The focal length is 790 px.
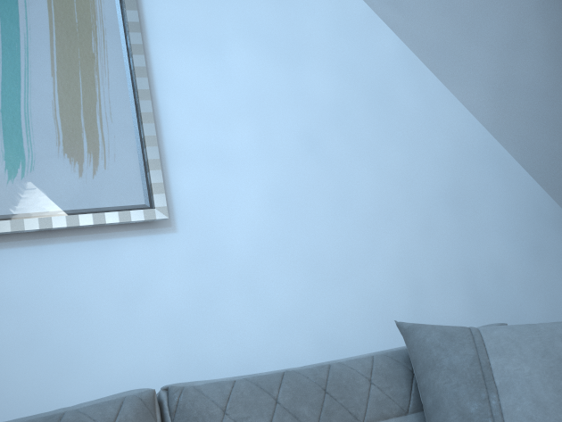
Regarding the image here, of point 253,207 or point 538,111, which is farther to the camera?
point 538,111

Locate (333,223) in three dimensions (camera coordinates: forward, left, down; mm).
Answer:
(2576, -171, 41)

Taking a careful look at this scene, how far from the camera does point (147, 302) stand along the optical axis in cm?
227

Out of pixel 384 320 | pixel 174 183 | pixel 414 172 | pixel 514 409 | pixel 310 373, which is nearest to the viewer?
pixel 514 409

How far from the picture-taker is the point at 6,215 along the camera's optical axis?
213 cm

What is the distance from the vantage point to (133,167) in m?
2.31

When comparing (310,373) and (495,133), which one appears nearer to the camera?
(310,373)

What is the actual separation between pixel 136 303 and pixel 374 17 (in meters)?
1.35

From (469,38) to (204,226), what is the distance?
111 centimetres

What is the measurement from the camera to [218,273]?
237cm

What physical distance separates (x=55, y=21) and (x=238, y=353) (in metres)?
1.10

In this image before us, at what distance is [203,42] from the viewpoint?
254 cm

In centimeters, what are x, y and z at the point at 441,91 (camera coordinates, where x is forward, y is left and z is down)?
(290, -59, -44)

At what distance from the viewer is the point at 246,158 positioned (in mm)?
2504

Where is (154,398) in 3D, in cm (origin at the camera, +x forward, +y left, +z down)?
(162, 26, 38)

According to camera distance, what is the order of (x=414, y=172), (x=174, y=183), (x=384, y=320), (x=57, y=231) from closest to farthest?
(x=57, y=231)
(x=174, y=183)
(x=384, y=320)
(x=414, y=172)

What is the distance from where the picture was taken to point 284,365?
7.84 ft

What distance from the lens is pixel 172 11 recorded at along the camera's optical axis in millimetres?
2520

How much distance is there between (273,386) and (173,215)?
2.64ft

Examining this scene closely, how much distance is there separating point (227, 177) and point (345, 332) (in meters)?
0.61

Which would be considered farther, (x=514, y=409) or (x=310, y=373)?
(x=310, y=373)

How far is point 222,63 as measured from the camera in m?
2.55

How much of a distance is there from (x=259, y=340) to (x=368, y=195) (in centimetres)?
63
